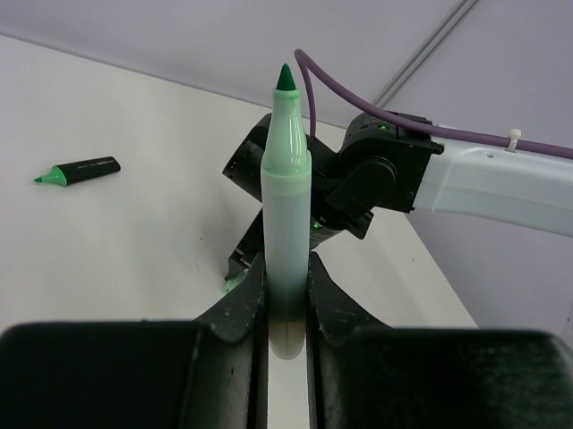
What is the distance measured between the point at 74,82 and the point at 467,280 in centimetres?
87.0

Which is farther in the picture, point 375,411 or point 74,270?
point 74,270

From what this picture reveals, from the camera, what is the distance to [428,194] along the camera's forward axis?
269mm

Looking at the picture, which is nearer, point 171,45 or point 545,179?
point 545,179

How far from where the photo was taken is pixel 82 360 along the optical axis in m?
0.033

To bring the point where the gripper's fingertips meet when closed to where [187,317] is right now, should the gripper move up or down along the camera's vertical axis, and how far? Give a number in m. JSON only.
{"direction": "down", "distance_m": 0.095}

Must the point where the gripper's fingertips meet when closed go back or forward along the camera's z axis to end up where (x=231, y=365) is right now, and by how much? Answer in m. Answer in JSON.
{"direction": "back", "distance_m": 0.101}

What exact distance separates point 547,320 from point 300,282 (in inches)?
31.51

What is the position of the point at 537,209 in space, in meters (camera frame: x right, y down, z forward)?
(0.184, -0.005, 0.260)

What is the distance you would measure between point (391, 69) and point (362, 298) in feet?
2.087

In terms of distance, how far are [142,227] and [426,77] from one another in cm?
79.8

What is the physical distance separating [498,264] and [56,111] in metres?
0.865

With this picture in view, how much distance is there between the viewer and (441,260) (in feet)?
2.837

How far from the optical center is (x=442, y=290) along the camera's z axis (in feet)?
2.441

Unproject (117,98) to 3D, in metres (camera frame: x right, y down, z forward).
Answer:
(-0.275, -0.186, 0.550)

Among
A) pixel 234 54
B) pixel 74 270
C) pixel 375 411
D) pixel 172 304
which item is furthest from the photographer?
pixel 234 54

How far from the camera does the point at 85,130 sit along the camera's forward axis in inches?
18.72

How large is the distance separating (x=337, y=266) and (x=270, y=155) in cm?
52.0

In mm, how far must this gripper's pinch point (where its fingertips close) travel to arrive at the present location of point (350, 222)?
166

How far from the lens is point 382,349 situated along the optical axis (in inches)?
1.34

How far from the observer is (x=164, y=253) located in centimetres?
42.7

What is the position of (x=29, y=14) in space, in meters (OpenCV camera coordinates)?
(-0.389, -0.299, 0.516)

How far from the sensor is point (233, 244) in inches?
19.62

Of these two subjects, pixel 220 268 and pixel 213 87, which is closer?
pixel 220 268

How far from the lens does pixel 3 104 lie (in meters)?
0.428

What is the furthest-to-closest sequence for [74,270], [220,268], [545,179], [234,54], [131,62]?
1. [234,54]
2. [131,62]
3. [220,268]
4. [74,270]
5. [545,179]

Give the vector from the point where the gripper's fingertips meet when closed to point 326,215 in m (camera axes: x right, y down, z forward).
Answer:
(0.032, -0.019, 0.153)
